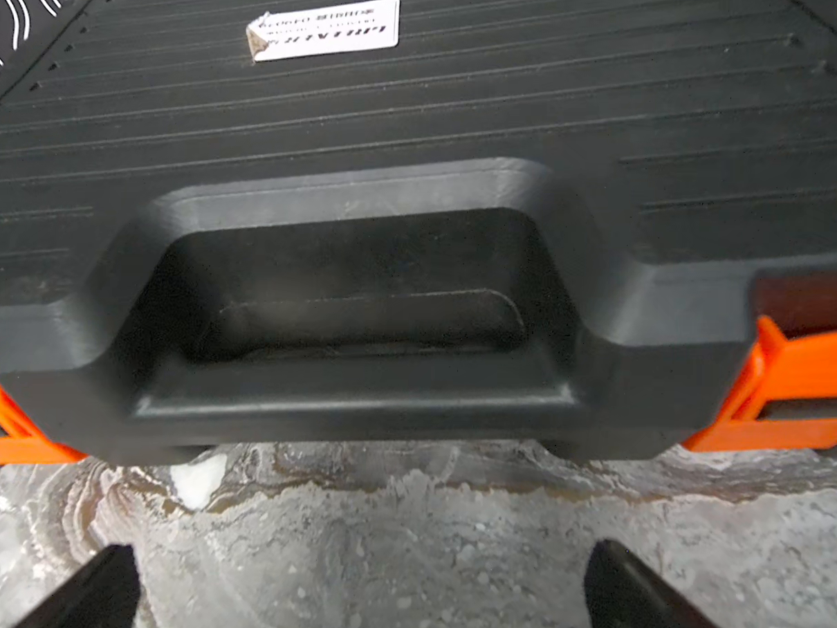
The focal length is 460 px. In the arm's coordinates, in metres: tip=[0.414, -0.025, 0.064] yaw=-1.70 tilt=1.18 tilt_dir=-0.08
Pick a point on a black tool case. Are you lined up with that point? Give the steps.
Black tool case: pixel (440, 115)
Where the gripper would land, going straight down: (391, 621)
Error right in the image ≈ 0.025 m
Error up in the image ≈ 0.112 m
Image right, in the arm's axes = (cos(yaw), sin(yaw)) = (cos(-1.70), sin(-1.70)) = (-0.129, -0.992)
Image up, in the arm's axes = (-sin(yaw), cos(yaw)) = (0.992, -0.129)
Move = error right × image right + error up × image up = 0.025 × (-0.129, -0.992) + 0.112 × (0.992, -0.129) = (0.108, -0.039) m
Target = tip + move = (0.414, -0.025) + (0.108, -0.039) = (0.522, -0.064) m
Length of the move = √(0.108² + (-0.039)²) = 0.115 m
Lined up (within 0.02 m)? 0.115 ≥ 0.02, so no
